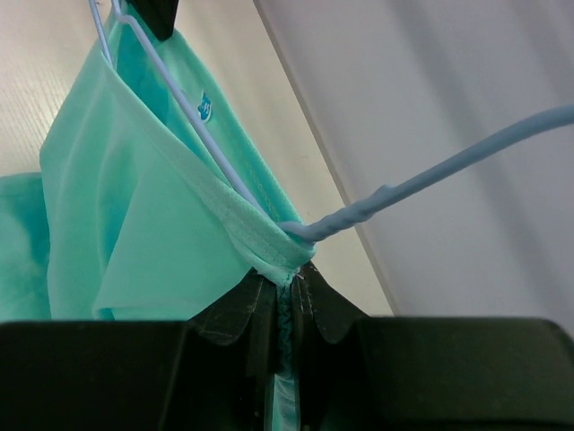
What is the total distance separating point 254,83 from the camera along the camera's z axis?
0.597 meters

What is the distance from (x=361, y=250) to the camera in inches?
25.37

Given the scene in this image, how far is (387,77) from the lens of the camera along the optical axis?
56.1cm

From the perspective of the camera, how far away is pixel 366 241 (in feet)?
2.183

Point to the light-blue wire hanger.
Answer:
[329, 222]

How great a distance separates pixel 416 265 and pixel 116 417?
2.132 ft

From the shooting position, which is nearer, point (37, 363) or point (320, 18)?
point (37, 363)

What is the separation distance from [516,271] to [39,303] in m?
0.598

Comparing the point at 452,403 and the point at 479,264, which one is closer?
the point at 452,403

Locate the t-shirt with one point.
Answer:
[134, 206]

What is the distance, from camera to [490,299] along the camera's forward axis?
55.2cm

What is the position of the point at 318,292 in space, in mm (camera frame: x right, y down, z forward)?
(10, 22, 98)

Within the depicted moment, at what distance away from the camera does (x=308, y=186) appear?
1.992ft

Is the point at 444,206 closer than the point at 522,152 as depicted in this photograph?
No

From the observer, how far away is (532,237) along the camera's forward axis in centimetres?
48.6

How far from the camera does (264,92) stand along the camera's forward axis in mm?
606

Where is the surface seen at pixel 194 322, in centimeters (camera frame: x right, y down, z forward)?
(-2.0, 2.4, 7.8)

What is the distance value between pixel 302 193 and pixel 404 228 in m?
0.192

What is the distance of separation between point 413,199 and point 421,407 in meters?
0.601
